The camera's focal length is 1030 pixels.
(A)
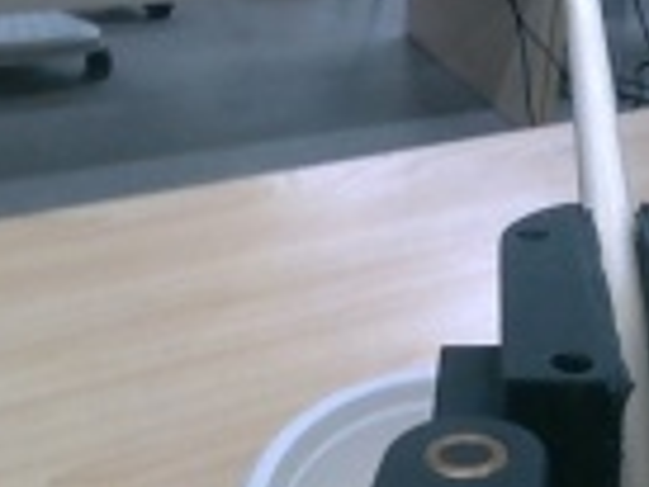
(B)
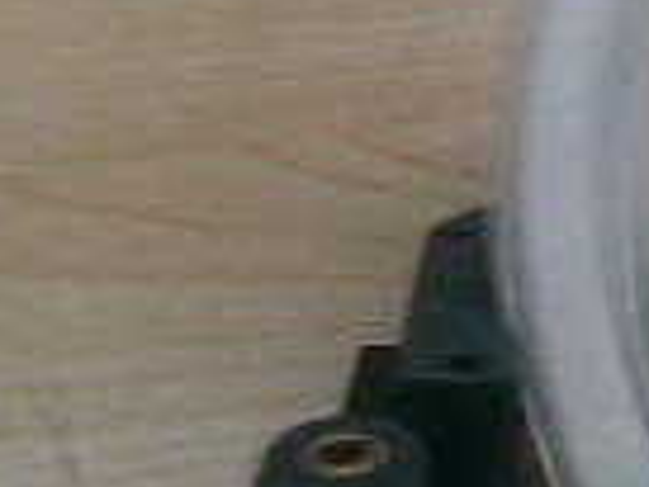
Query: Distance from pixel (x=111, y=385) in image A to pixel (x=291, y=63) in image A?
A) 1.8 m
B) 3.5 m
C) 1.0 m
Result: A) 1.8 m
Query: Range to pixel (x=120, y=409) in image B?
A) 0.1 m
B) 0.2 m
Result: A) 0.1 m
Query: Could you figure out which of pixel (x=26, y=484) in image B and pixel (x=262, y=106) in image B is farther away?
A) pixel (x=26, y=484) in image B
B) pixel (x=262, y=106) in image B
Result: B) pixel (x=262, y=106) in image B
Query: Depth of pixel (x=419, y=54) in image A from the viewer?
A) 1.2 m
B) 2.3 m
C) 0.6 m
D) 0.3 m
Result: B) 2.3 m
